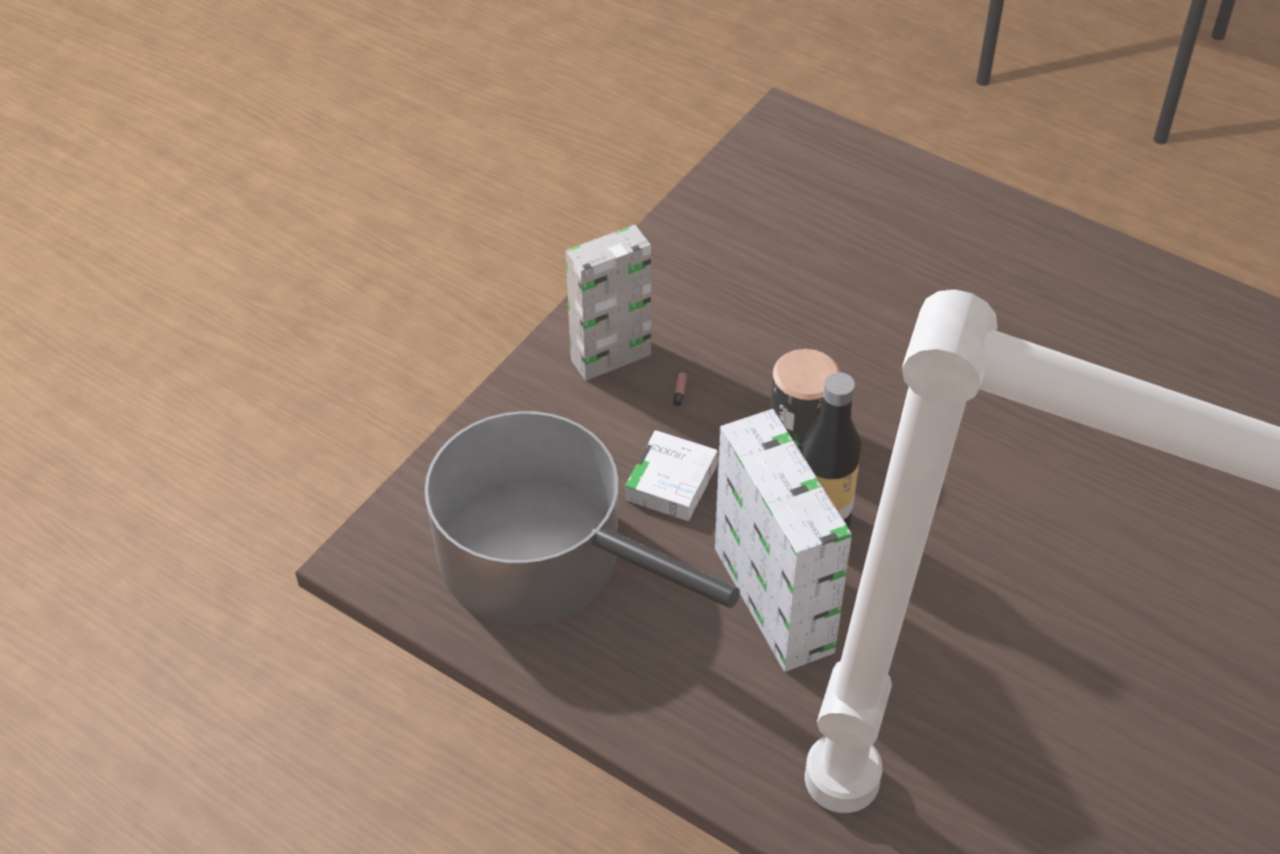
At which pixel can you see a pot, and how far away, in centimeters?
(536, 513), 196.6 centimeters

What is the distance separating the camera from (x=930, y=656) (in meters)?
1.85

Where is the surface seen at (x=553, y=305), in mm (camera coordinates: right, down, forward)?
(-159, -223, 3291)

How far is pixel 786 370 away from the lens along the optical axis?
1959mm

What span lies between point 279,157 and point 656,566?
2049 mm

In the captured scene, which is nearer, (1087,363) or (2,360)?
(1087,363)

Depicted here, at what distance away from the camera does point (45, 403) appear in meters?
3.14

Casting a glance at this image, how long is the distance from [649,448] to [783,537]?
1.078ft

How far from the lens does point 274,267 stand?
3359mm

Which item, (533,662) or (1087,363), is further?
(533,662)

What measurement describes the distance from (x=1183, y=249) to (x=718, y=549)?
5.882ft

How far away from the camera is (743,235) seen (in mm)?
2256

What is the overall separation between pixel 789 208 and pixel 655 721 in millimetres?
775

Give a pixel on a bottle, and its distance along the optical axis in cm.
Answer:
[835,444], 182.3 cm

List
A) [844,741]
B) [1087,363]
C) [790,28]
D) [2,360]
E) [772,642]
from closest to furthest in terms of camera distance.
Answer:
[1087,363]
[844,741]
[772,642]
[2,360]
[790,28]

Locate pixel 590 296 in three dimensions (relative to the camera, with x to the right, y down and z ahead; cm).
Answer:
(-5.5, -14.6, 199.7)

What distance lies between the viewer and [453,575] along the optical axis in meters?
1.86

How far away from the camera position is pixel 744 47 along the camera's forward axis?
3.78m

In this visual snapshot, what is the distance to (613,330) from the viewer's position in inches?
81.02
